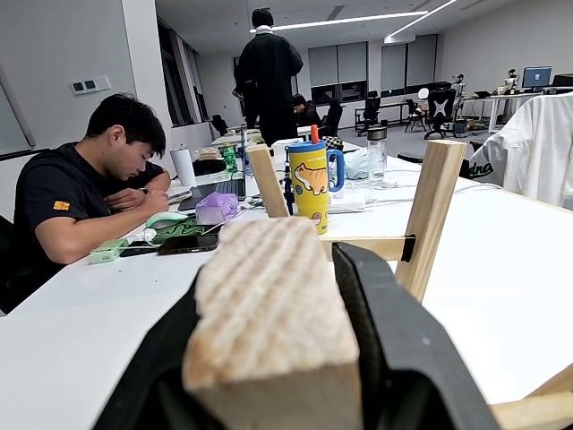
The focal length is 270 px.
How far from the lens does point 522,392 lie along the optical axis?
0.857ft

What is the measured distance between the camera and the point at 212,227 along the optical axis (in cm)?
76.9

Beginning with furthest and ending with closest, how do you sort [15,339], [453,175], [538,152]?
1. [538,152]
2. [15,339]
3. [453,175]

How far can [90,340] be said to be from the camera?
1.339 ft

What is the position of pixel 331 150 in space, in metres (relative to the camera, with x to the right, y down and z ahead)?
(0.088, -0.189, 0.610)

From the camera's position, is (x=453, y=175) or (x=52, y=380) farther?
(x=52, y=380)

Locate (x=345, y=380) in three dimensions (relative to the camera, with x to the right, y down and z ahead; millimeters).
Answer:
(10, 28, 52)

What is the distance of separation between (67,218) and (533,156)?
1.677 meters

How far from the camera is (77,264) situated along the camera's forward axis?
65.8 cm

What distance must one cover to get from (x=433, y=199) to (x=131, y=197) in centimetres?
107.7

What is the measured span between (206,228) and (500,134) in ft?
4.323

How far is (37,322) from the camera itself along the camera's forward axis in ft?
1.519

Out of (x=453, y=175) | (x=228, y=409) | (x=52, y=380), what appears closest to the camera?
(x=228, y=409)

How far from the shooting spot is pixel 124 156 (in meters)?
0.895

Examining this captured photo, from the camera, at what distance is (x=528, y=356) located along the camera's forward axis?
0.970ft

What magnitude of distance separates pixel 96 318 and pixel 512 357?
593mm

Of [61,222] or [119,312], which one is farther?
[61,222]

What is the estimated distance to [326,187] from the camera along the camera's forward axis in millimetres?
612

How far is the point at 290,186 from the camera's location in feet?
2.095

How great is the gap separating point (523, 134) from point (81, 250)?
5.429 ft

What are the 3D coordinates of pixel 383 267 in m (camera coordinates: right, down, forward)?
(0.025, 0.009, 0.075)

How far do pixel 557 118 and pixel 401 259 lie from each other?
59.92 inches

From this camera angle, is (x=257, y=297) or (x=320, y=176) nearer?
(x=257, y=297)
